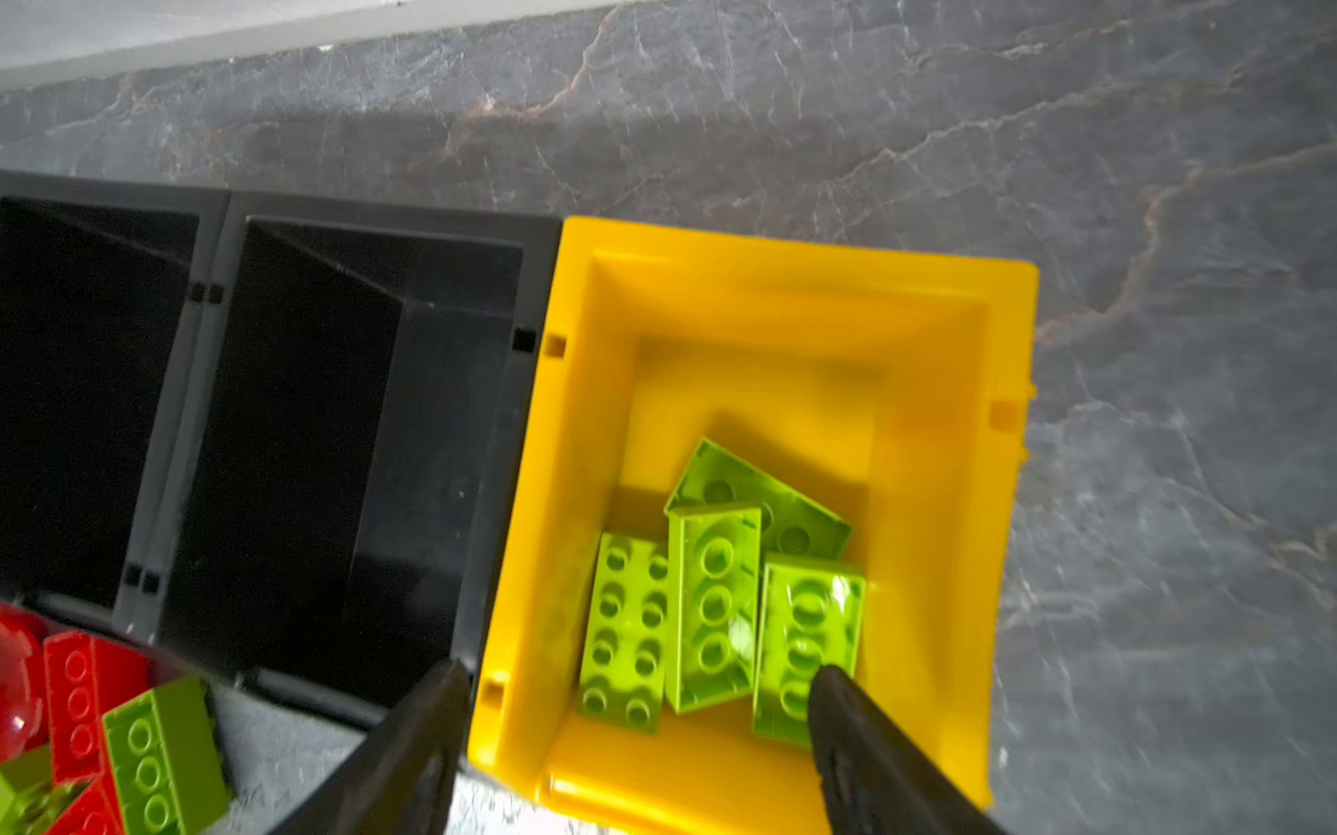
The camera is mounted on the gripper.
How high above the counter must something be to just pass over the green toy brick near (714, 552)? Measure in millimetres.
Its top is 44 mm up.

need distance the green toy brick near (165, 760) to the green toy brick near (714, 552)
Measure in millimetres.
I get 274 mm.

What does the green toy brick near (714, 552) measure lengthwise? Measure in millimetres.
Somewhere around 64 mm.

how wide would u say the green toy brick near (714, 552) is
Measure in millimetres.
I'd say 27 mm.

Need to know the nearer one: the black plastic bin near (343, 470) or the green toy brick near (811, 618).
The green toy brick, I think.

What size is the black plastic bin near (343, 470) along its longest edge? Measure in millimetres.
Somewhere around 173 mm.

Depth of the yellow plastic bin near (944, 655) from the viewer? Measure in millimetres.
Depth: 109 mm.

